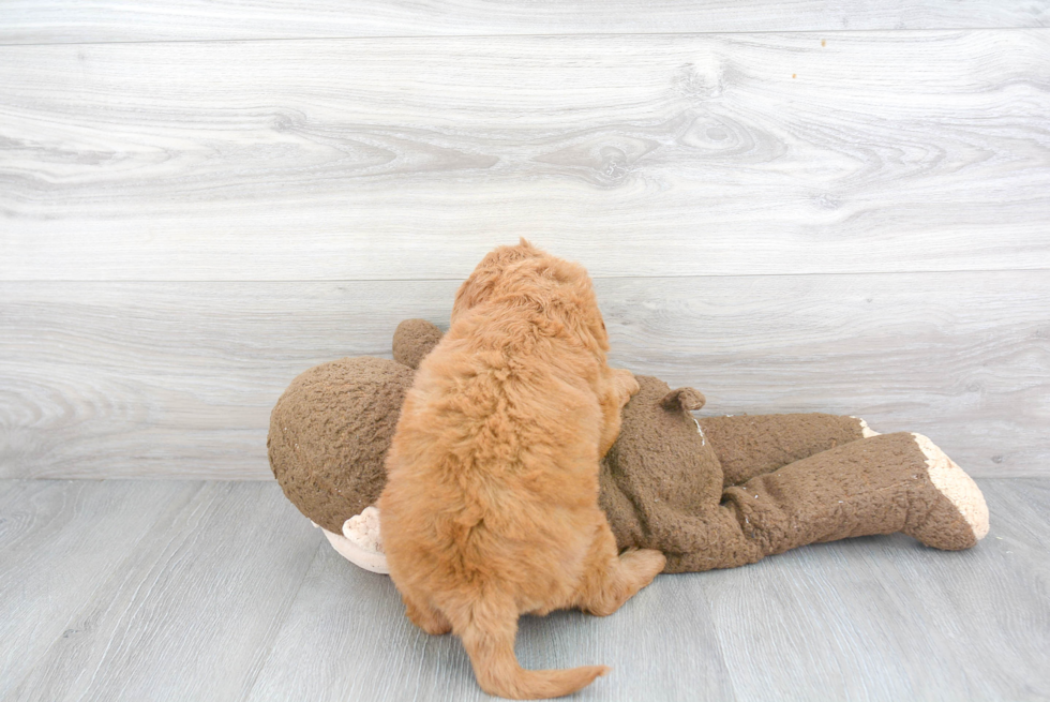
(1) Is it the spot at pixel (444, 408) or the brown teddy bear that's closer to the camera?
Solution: The spot at pixel (444, 408).
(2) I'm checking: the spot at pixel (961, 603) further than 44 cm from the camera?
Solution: Yes.
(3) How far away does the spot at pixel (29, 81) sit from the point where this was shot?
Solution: 87.8 cm.
